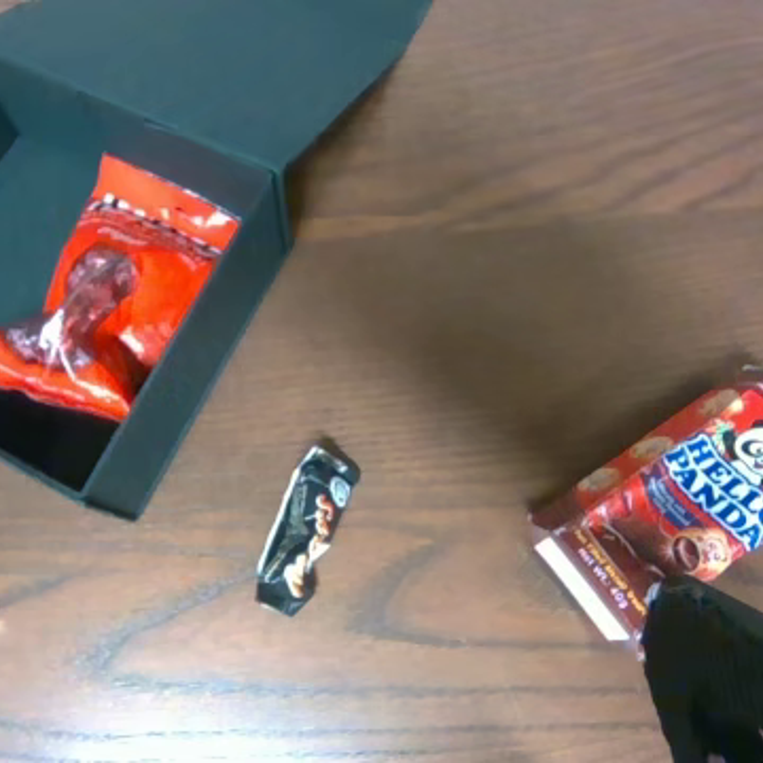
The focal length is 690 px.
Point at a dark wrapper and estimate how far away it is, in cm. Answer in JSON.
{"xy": [325, 477], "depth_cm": 34.9}
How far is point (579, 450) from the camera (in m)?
0.368
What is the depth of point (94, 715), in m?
0.338
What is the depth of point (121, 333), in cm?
36.4
